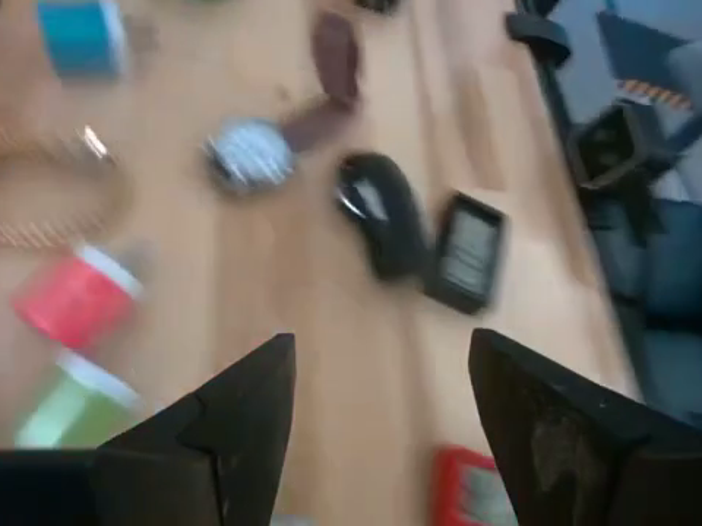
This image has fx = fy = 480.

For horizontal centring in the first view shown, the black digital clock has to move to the left.
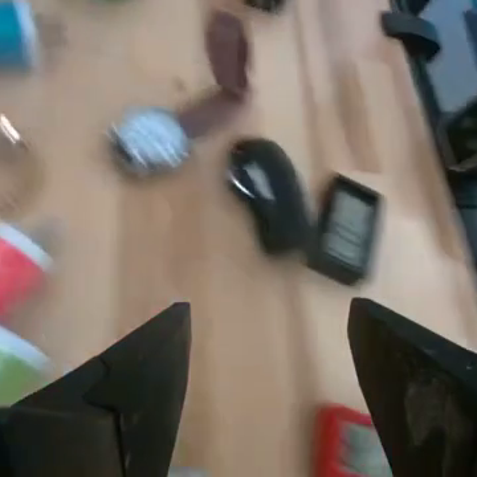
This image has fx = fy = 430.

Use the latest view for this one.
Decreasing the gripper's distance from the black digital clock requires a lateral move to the right.
